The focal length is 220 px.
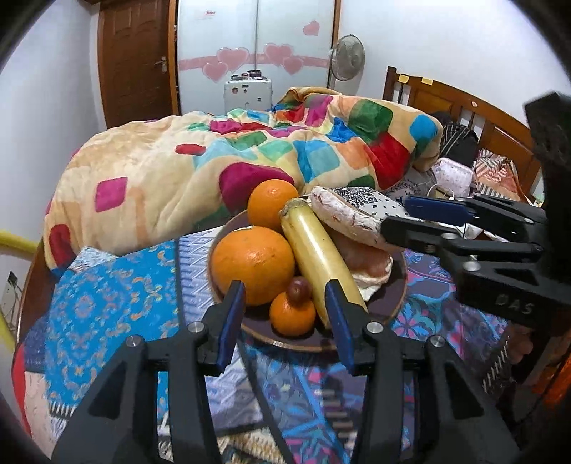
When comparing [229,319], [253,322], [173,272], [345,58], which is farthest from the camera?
[345,58]

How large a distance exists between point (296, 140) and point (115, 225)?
480 mm

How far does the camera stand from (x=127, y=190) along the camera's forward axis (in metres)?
0.372

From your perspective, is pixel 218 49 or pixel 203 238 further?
pixel 218 49

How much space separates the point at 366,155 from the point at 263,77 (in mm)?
1376

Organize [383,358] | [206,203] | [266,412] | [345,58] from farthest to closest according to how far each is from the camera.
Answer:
1. [345,58]
2. [206,203]
3. [266,412]
4. [383,358]

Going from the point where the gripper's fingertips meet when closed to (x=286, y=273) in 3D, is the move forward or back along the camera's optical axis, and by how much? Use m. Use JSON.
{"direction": "forward", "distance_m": 0.028}

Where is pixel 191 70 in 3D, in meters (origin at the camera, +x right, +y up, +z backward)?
(-0.793, 1.339, -1.356)

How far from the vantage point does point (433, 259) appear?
225mm

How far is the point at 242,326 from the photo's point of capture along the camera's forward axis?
0.487 ft

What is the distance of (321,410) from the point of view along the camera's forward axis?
11.5cm

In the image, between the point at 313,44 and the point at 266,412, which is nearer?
the point at 266,412

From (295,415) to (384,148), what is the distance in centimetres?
65.0

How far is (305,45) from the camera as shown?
1.498 m

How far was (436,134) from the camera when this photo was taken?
498mm

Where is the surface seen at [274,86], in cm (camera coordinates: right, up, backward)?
(-10.9, 131.8, -169.9)

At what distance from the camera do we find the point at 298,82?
1.745 m

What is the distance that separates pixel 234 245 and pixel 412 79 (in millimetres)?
1637

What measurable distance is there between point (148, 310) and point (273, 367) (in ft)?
0.423

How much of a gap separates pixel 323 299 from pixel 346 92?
6.952ft

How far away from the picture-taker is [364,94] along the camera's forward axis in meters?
1.550

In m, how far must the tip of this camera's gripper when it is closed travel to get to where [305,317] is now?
0.031

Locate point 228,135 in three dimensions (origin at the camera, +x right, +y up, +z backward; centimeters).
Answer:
(-20.0, 33.1, -70.0)

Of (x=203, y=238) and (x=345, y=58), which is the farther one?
(x=345, y=58)

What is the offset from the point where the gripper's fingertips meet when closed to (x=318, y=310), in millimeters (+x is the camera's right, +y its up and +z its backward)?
(23, -22, -16)

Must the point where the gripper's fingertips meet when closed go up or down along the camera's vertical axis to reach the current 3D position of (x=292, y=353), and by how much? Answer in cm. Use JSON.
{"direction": "down", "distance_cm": 6.1}

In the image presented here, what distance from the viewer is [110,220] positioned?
348 millimetres
